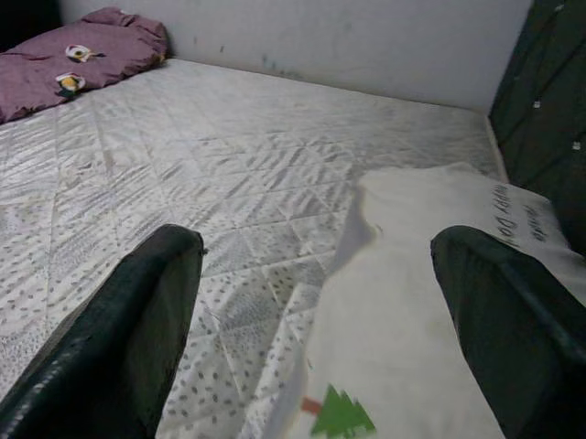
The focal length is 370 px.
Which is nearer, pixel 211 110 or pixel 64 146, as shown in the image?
pixel 64 146

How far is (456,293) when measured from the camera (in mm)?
95

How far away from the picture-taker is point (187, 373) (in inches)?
17.27

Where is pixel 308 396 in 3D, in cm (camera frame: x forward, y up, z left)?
(30.8, -15.0, -1.2)

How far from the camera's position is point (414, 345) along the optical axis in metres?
0.31

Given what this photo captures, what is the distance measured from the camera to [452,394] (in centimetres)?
27.8

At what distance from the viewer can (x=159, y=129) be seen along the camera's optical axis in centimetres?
99.5

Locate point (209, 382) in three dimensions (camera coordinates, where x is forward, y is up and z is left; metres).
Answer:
(0.435, -0.195, 0.098)

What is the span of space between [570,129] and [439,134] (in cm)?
45.2

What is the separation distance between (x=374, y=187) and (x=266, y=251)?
205 millimetres

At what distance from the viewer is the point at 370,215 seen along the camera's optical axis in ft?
1.65

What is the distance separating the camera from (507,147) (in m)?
0.95

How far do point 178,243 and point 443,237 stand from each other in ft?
0.23

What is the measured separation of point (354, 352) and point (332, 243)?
1.130 feet

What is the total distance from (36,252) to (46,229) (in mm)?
61

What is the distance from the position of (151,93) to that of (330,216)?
2.683 feet

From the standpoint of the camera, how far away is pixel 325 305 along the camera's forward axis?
0.40m

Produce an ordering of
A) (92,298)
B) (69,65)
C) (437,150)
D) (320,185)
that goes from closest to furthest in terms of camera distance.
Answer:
(92,298)
(320,185)
(437,150)
(69,65)

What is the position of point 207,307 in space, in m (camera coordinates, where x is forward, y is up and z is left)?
(0.523, -0.129, 0.121)

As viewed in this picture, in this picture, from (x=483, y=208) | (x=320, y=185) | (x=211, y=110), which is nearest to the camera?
(x=483, y=208)

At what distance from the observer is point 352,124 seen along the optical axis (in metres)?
1.12

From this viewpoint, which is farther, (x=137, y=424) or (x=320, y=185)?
(x=320, y=185)

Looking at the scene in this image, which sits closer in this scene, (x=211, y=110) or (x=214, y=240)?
(x=214, y=240)
